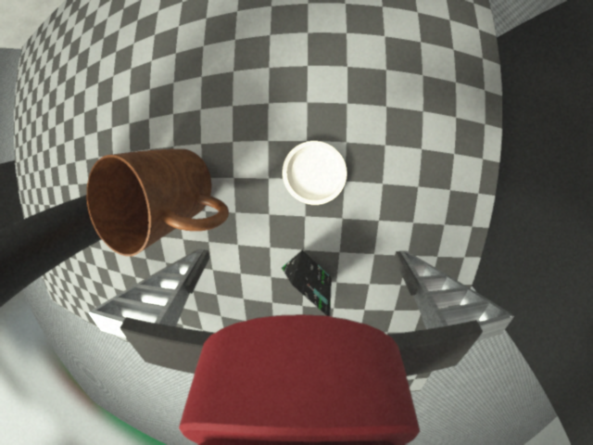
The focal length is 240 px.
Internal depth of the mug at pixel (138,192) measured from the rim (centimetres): 10
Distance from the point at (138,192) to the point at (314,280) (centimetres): 21
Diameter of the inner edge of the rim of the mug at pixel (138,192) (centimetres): 8
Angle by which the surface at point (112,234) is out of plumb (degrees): 1
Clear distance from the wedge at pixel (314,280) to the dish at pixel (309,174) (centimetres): 5
